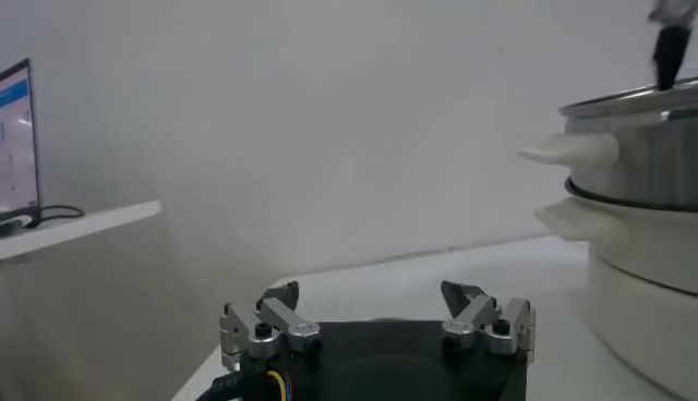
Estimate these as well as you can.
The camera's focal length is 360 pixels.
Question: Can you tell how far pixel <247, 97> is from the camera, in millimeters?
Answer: Approximately 669 mm.

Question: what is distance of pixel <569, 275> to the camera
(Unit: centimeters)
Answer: The depth is 47.1 cm.

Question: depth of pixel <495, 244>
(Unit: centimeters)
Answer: Around 63.3 cm.

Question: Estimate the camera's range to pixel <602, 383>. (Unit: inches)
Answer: That's 11.4 in.

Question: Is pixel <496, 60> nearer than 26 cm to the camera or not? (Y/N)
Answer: N

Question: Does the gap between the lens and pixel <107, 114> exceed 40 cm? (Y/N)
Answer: Y

